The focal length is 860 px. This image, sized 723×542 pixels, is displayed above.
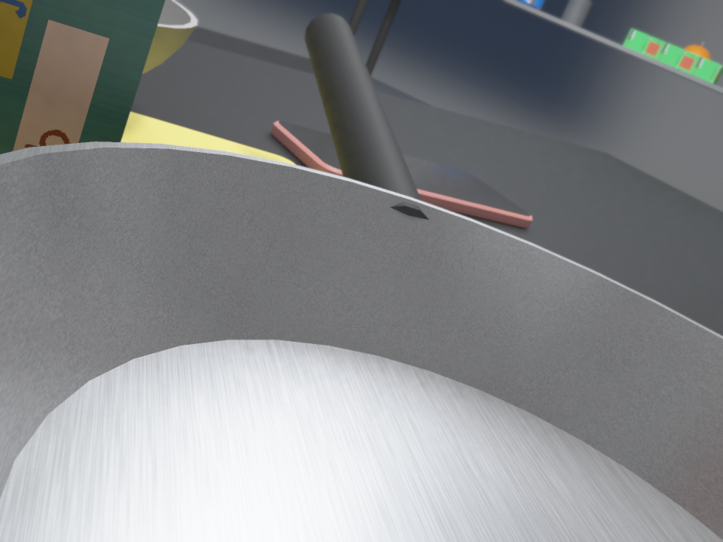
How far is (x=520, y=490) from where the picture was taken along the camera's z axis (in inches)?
8.25

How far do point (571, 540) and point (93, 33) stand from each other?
0.164m

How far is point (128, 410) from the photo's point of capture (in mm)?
176

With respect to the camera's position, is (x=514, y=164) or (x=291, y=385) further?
(x=514, y=164)

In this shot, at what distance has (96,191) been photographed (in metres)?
0.185

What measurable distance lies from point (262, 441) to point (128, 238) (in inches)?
2.16

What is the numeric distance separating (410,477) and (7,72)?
0.438 ft

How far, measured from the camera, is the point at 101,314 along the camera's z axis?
0.185m

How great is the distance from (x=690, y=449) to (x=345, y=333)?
10.2 centimetres

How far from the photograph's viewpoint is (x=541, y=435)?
0.798 feet

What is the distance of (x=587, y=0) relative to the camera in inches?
67.81

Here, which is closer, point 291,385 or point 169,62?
point 291,385

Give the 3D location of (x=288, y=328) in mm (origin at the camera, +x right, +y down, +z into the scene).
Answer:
(-20, 16, 235)

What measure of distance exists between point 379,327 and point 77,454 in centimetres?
11.0

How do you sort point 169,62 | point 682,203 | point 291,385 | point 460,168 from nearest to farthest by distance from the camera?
point 291,385 → point 169,62 → point 460,168 → point 682,203

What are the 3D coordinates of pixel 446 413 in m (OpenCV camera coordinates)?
(0.023, 0.038, 0.232)

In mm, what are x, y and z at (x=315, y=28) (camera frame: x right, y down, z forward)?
(-21, -108, 384)

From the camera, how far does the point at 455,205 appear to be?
1.558 feet

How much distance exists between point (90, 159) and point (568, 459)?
0.481 ft

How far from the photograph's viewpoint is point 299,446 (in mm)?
189

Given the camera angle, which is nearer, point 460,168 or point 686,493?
point 686,493

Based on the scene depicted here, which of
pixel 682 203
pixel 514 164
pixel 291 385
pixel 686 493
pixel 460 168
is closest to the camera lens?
pixel 291 385

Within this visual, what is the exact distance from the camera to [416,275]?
0.255m
